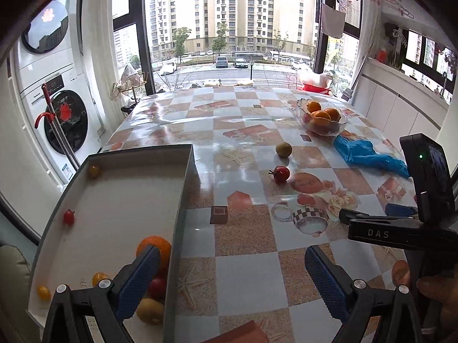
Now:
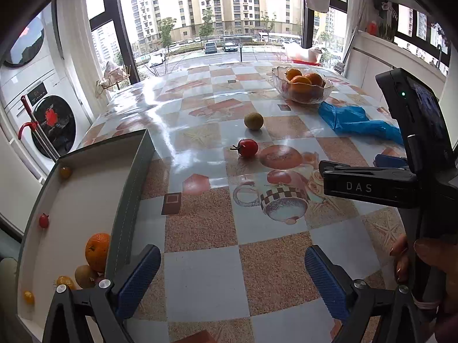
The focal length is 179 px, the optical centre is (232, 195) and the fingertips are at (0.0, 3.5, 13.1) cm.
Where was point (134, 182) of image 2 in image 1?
[185, 193]
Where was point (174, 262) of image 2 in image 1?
[225, 264]
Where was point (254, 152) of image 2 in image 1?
[286, 177]
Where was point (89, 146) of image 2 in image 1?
[127, 150]
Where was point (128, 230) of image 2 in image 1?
[180, 236]
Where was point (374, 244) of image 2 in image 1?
[376, 255]
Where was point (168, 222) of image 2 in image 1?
[216, 230]
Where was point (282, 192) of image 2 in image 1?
[308, 212]
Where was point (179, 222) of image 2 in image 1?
[227, 231]
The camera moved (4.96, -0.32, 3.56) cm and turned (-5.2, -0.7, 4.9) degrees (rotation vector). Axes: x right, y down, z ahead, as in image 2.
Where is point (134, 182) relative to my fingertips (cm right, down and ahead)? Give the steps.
Same point in image 1: (185, 193)
Lens distortion: too large to triangulate
Depth ~ 16.7 cm
Right of the camera ~ -10.2 cm
Down from the camera ~ -1.4 cm
Offset = (right, down, depth) - fingertips = (-10.2, -1.4, 16.7) - (0.0, 3.5, 13.1) = (-10.2, -4.9, 3.6) cm
Would closing now pinch that exact spot? no
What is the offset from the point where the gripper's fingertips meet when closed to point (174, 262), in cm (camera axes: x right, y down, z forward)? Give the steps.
Same point in image 1: (225, 264)
Lens distortion: too large to triangulate
Depth ~ 14.0 cm
Right of the camera ~ -5.0 cm
Down from the camera ~ 5.7 cm
Offset = (right, down, depth) - fingertips = (-5.0, 5.7, 14.0) - (0.0, 3.5, 13.1) = (-5.0, 2.2, 0.9) cm
Would closing now pinch that exact spot? no
